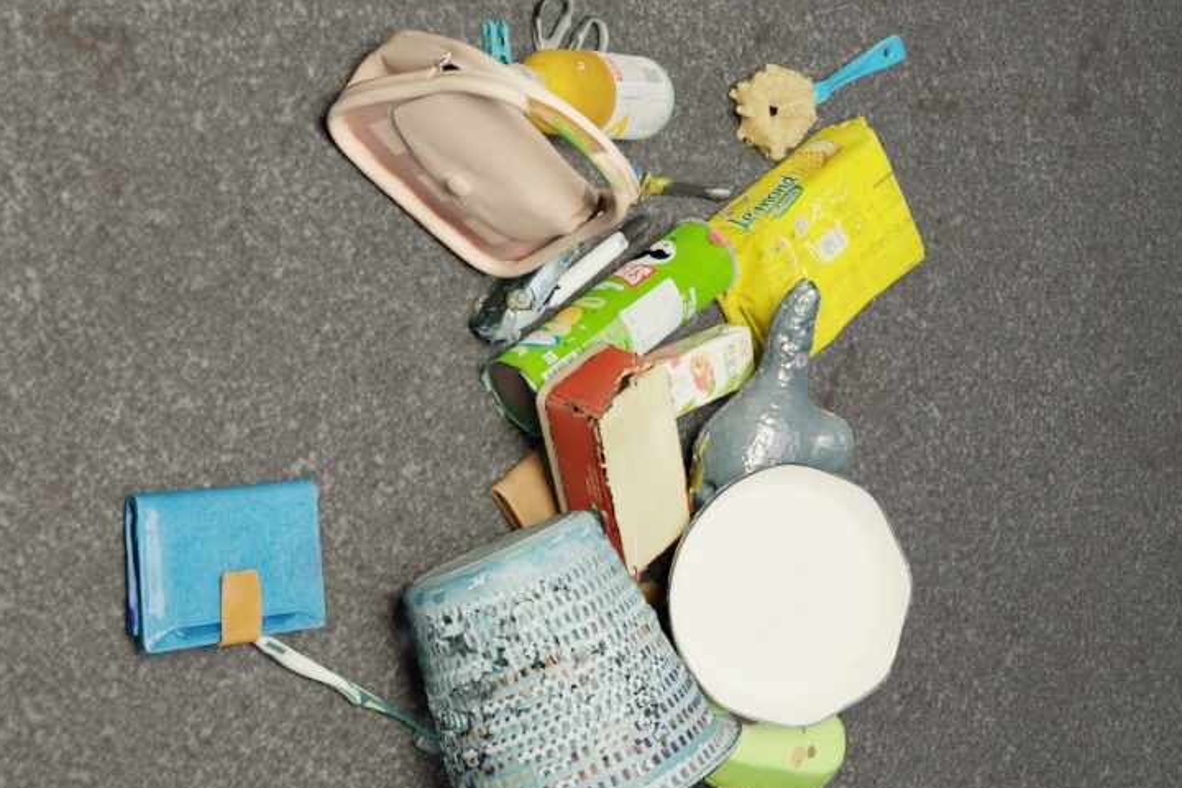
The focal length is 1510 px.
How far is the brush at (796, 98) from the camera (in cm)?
140.8
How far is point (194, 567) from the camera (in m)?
0.991
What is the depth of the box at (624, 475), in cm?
114.4
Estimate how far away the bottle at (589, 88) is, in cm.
116.9
